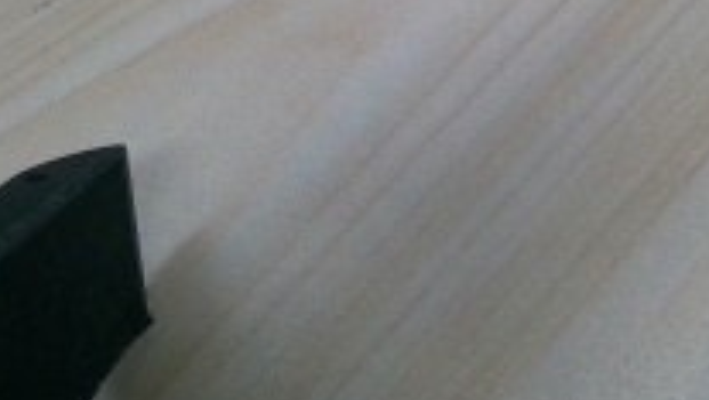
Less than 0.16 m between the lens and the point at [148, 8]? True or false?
True.
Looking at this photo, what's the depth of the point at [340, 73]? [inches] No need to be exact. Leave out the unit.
4
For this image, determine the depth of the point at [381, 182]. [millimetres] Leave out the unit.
107
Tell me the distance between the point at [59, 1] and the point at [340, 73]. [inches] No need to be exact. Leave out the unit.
2
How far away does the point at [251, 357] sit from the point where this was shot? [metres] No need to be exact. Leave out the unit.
0.10
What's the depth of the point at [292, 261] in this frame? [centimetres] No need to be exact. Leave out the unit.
10
